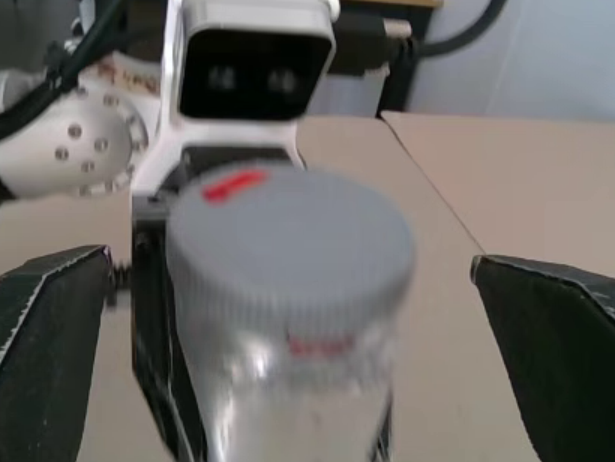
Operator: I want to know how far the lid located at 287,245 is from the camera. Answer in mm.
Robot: 108 millimeters
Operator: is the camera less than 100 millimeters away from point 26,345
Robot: yes
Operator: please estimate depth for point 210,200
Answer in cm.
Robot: 11.8 centimeters
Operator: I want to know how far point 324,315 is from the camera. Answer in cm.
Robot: 9.9 centimeters
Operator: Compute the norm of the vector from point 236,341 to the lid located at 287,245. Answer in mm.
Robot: 19 millimeters
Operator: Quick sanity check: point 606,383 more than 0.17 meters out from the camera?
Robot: no
